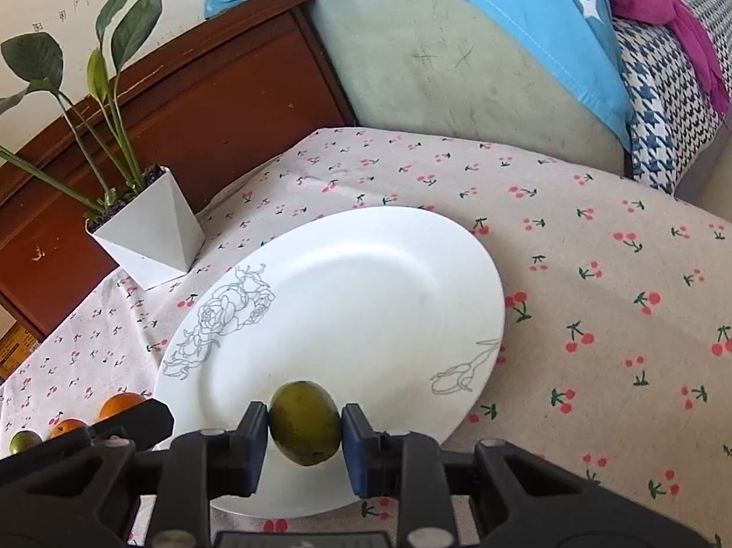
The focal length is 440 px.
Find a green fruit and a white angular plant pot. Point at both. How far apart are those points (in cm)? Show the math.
Green fruit: pixel (305, 425), depth ≈ 13.5 cm
White angular plant pot: pixel (152, 237), depth ≈ 35.6 cm
Offset in the image plane ≈ 16.2 cm
Depth offset = 35.6 - 13.5 = 22.1 cm
Straight-line distance = √(offset in the image plane² + depth offset²) = √(16.2² + 22.1²) = 27.4 cm
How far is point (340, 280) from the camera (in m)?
0.265
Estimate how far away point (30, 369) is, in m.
0.401
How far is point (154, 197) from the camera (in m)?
0.344
